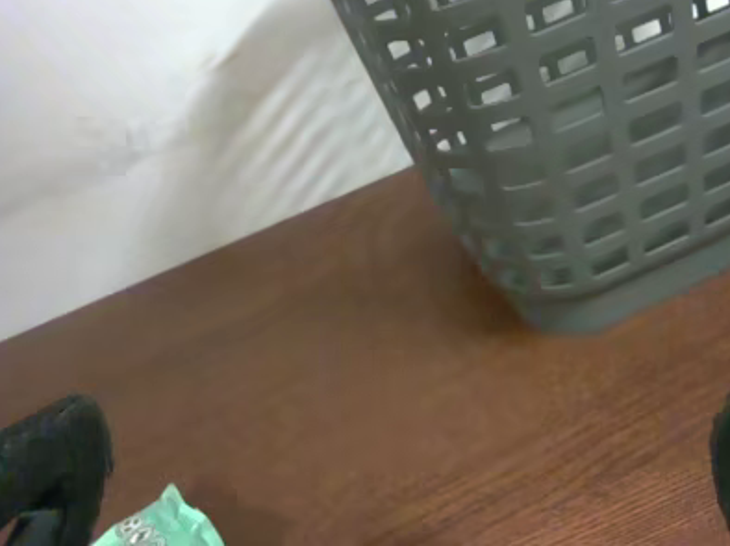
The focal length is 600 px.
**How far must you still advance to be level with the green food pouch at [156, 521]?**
5.5 in.

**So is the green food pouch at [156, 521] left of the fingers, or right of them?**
Left, judging by the image.

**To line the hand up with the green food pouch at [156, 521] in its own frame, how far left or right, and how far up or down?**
Move 5.5 in left and 8.3 in down.

